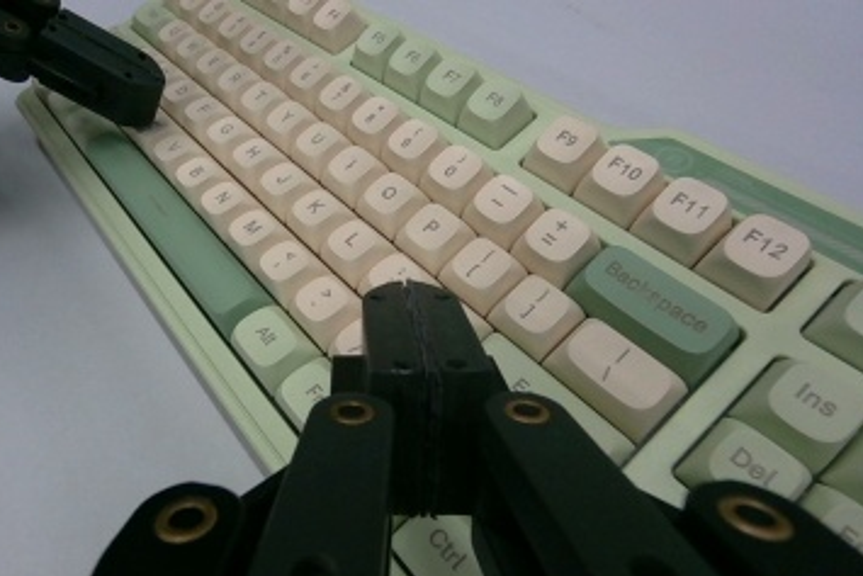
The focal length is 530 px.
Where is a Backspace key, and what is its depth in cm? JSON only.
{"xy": [655, 312], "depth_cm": 12.3}
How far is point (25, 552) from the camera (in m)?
0.154
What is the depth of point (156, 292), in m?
0.172
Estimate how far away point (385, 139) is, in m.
0.175
